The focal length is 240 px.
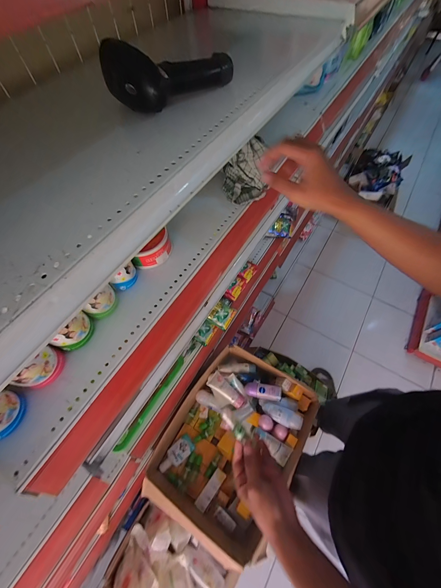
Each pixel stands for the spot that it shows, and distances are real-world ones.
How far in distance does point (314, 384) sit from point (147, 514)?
0.775 meters

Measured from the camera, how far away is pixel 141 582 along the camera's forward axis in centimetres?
67.1

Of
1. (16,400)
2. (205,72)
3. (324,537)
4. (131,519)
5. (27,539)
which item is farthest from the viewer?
(131,519)

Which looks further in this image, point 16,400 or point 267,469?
point 267,469

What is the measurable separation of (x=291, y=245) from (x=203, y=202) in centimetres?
76.5

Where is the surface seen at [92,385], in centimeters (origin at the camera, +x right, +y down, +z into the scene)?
(-16.1, 11.5, 30.3)

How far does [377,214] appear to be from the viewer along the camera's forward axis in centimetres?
32.9

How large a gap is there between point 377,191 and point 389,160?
227 mm

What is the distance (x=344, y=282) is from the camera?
5.089 feet

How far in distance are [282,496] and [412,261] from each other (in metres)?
0.397

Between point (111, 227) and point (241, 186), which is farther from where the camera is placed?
point (241, 186)

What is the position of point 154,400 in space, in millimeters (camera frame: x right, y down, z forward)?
(-151, 244, 553)

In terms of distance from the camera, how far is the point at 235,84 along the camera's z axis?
71.5 cm

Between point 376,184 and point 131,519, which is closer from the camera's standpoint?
point 131,519

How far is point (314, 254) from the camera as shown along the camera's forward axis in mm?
1569

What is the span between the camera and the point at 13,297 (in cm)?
19.0

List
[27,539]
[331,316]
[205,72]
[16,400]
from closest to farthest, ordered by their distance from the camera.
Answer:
[16,400] < [205,72] < [27,539] < [331,316]

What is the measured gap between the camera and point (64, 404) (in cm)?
29.4

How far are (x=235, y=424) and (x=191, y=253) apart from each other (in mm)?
299

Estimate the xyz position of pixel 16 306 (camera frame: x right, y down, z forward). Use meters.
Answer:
(-0.157, 0.009, 0.185)

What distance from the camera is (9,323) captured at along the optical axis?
0.587ft

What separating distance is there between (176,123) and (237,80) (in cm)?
58.2

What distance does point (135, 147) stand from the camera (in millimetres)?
287
